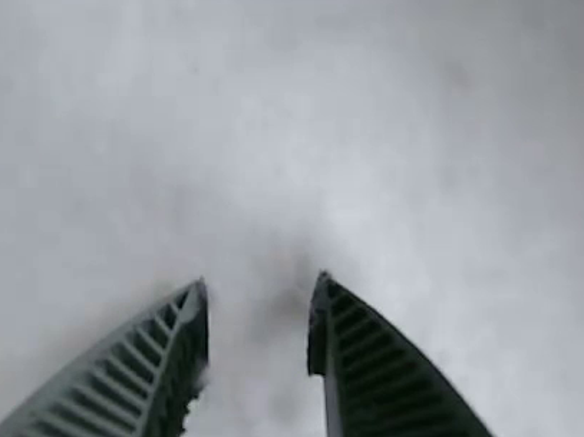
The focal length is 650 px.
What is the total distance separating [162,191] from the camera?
13.8cm

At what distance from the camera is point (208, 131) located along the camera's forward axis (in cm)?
13.5

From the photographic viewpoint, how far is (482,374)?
5.43 inches

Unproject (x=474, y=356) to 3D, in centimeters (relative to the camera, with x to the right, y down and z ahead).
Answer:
(3.7, 2.8, 13.8)

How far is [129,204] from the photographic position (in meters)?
0.14

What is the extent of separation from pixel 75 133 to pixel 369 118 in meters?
0.06

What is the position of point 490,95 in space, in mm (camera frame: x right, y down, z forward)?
(39, -24, 130)

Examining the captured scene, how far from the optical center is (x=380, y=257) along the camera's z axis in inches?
5.36

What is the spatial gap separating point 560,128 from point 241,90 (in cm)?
6.3

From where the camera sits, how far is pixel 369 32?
0.425ft

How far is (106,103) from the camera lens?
13.6 cm

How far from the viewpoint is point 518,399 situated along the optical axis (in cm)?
13.8

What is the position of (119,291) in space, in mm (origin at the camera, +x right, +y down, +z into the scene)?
(-38, 16, 142)

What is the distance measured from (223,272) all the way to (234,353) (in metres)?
0.02

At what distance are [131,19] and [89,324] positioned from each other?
0.07 meters

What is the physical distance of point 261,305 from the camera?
0.459ft

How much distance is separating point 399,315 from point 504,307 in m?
0.02
